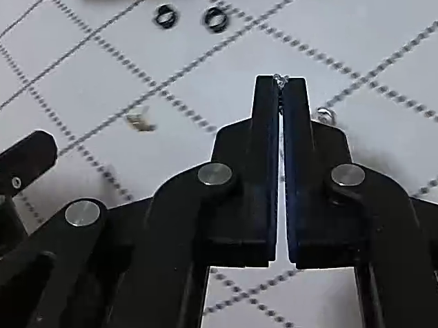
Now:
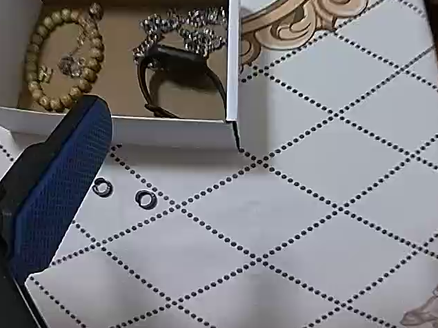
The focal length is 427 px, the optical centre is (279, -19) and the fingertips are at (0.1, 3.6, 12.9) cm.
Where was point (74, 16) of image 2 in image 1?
out of view
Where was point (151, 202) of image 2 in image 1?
[223, 22]
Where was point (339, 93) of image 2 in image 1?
out of view
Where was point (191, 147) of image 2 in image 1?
out of view
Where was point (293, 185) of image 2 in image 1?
out of view
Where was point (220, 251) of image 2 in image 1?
[312, 73]
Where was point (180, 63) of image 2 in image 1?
out of view
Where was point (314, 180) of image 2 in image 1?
out of view
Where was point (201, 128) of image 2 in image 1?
out of view
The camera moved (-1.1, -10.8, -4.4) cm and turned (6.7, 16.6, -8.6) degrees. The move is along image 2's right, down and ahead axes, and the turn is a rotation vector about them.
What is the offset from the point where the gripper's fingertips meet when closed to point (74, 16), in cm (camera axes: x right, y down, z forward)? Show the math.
Match in image 1: out of view, so can't triangulate
Estimated depth ≈ 31.4 cm
Right of the camera ≈ -16.5 cm
Down from the camera ≈ 2.9 cm
From the fingertips = (right, down, depth) − fingertips = (-16.5, 2.9, 31.4) − (0.1, 3.6, 12.9) = (-16.6, -0.7, 18.5) cm
Would the fingertips close on that exact spot? no
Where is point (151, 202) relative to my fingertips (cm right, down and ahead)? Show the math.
Match in image 1: (223, 22)
Lens distortion: too large to triangulate
Estimated depth ≈ 24.3 cm
Right of the camera ≈ -8.4 cm
Down from the camera ≈ 14.5 cm
From the fingertips = (right, down, depth) − fingertips = (-8.4, 14.5, 24.3) − (0.1, 3.6, 12.9) = (-8.5, 10.9, 11.4) cm
Would the fingertips close on that exact spot? no
